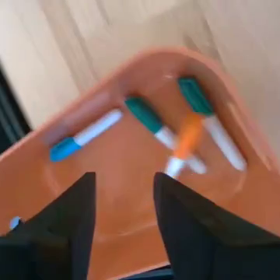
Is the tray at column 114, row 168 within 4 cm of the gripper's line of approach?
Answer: no
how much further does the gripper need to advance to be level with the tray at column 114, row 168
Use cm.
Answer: 12.4
